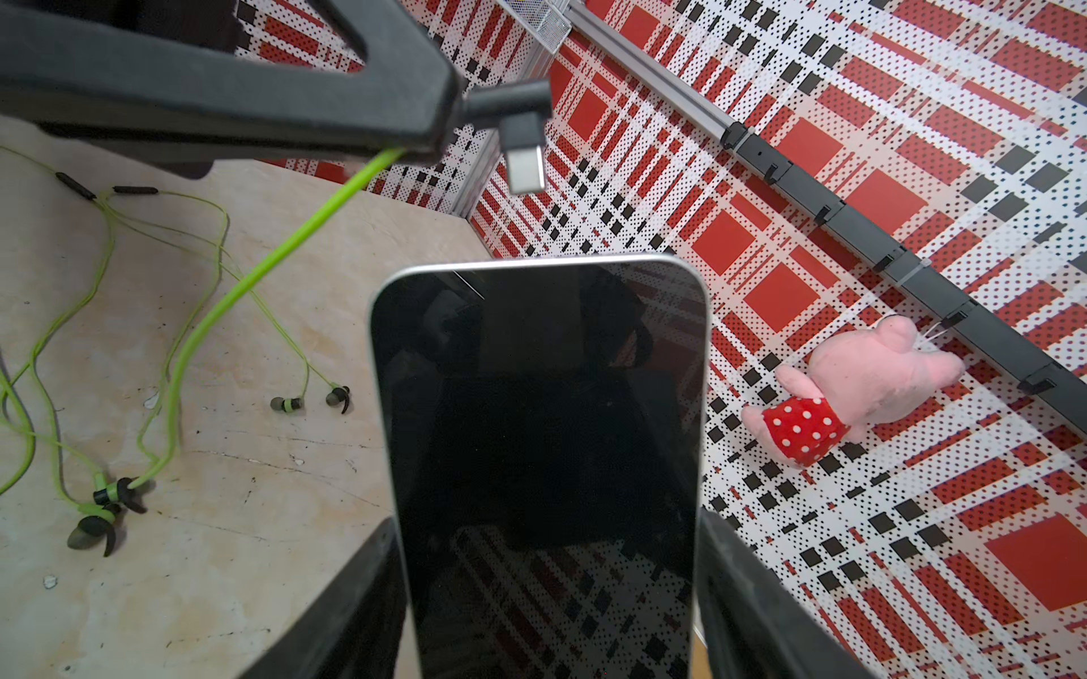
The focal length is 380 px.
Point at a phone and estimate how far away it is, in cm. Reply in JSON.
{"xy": [541, 361], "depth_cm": 8.0}
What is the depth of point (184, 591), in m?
0.256
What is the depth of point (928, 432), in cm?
44.7
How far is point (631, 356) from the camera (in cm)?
8.1
